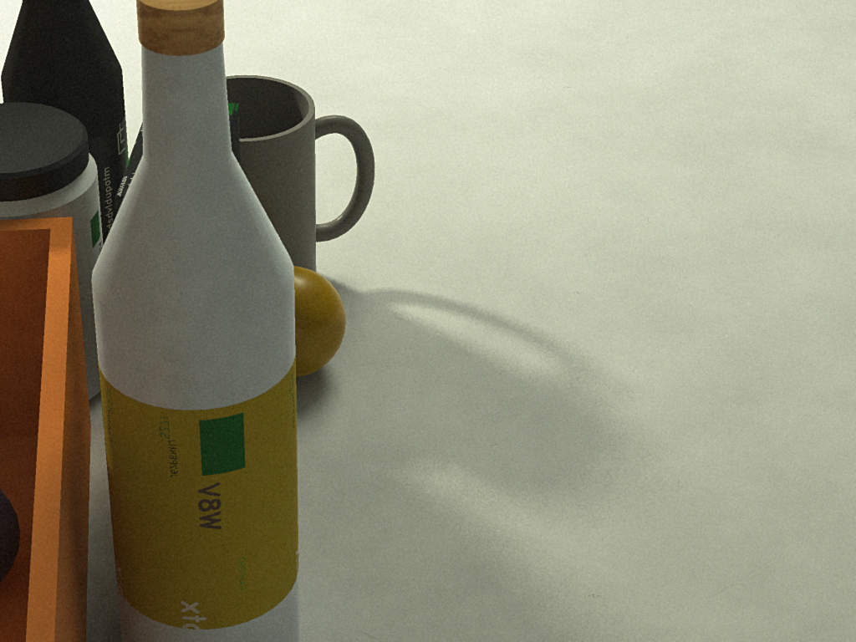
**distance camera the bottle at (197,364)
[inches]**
28.0 inches

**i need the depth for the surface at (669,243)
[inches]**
44.0 inches

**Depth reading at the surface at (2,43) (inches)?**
51.5 inches

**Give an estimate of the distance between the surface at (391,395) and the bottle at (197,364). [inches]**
11.2 inches

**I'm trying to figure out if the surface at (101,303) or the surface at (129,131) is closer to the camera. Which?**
the surface at (101,303)

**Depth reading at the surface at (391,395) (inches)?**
38.9 inches

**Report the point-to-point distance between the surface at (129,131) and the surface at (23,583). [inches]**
16.6 inches

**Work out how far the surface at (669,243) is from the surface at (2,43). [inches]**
19.2 inches

